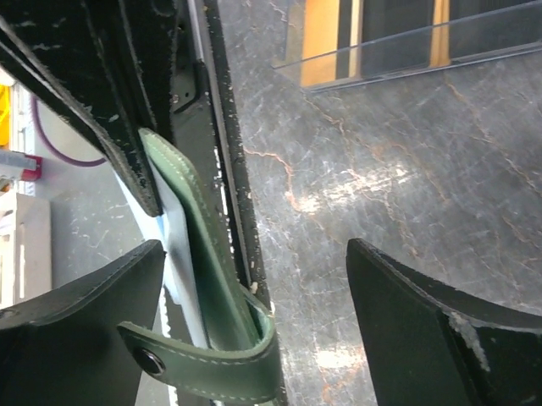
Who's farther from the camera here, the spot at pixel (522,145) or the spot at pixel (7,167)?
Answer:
The spot at pixel (7,167) is further.
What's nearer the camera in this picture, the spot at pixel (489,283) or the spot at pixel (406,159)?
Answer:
The spot at pixel (489,283), it seems.
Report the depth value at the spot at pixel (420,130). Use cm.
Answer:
That's 29.1 cm.
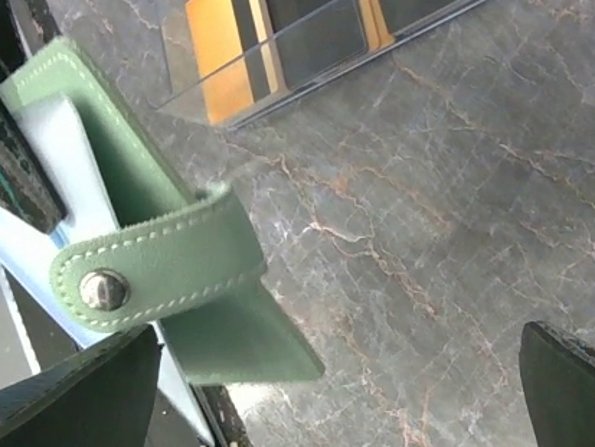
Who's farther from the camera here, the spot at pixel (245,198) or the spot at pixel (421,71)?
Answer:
The spot at pixel (245,198) is further.
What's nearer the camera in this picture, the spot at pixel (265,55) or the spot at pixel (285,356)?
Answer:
The spot at pixel (285,356), it seems.
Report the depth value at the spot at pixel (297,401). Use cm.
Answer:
That's 35.5 cm.
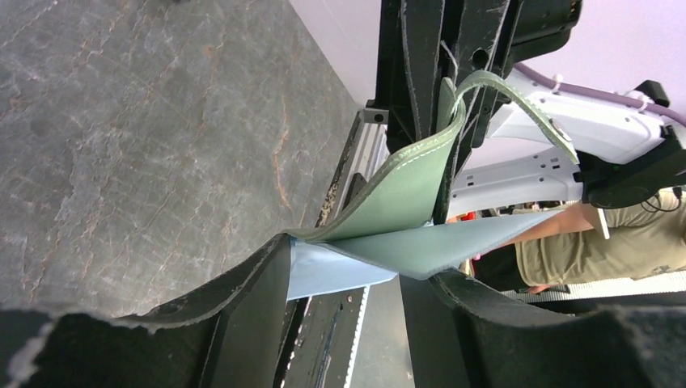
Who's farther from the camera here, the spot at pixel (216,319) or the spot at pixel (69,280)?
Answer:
The spot at pixel (69,280) is further.
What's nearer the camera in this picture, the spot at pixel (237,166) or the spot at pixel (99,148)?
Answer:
The spot at pixel (99,148), it seems.
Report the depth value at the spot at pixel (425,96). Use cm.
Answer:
That's 16.9 cm.
